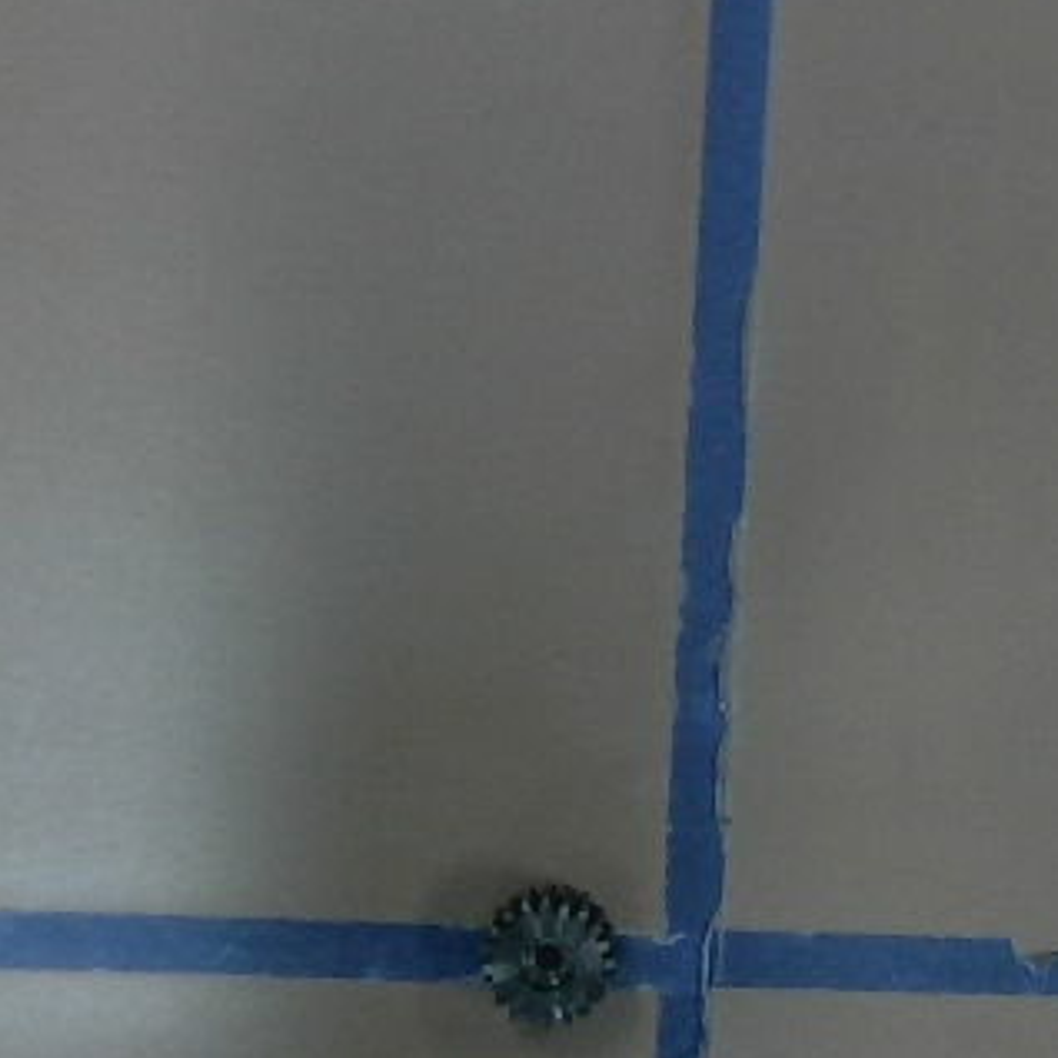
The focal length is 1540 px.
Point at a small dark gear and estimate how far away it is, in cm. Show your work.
Pixel: (550, 939)
Opposite edges: (548, 886), (548, 1023)
Span in the image = 1023 - 886 = 137 px
True span ~ 2.3 cm
Depth = focal length * true span / span in the image = 1540 * 2.3 / 137 = 25.9 cm
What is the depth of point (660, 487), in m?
0.246
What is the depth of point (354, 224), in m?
0.240
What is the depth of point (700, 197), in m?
0.241
